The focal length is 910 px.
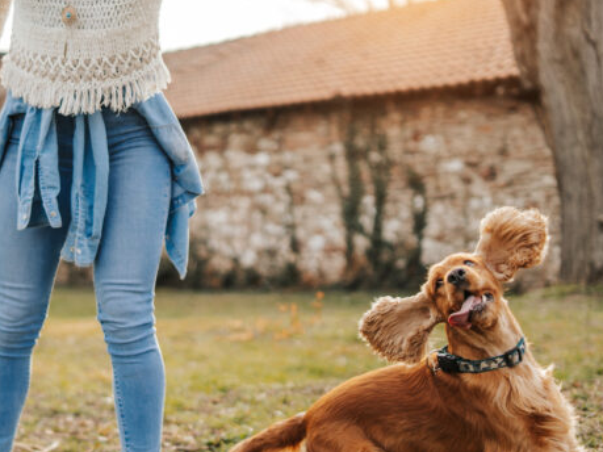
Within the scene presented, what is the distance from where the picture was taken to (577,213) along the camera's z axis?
9693mm

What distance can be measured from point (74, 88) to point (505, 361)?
148 centimetres

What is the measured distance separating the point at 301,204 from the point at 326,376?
33.4 ft

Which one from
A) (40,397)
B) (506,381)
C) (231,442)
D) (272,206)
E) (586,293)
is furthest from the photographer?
(272,206)

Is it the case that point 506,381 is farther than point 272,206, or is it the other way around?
point 272,206

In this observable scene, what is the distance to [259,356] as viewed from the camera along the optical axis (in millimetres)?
6582

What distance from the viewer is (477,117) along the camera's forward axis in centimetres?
1433

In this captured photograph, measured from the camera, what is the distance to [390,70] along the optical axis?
15446 millimetres

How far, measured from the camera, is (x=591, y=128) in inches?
376

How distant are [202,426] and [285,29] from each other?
54.4ft

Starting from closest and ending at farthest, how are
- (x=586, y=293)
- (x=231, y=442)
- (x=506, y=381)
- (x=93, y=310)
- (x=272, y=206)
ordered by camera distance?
(x=506, y=381) < (x=231, y=442) < (x=586, y=293) < (x=93, y=310) < (x=272, y=206)

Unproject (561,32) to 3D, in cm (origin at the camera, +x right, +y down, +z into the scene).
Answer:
(248, -186, 960)

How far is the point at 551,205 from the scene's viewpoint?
13.9 metres

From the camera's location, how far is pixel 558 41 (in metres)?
9.58

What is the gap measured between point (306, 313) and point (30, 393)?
556 centimetres

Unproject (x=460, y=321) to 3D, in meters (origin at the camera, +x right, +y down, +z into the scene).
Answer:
(0.42, 0.26, 2.53)

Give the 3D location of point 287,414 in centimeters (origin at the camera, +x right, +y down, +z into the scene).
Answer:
(-7, 94, 452)

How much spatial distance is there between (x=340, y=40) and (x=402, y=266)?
5270mm

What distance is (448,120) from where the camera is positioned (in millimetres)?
14558

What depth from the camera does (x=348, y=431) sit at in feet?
8.85

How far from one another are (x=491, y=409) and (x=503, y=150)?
1187 cm

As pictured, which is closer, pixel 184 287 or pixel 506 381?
pixel 506 381

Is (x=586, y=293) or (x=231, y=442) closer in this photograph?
(x=231, y=442)
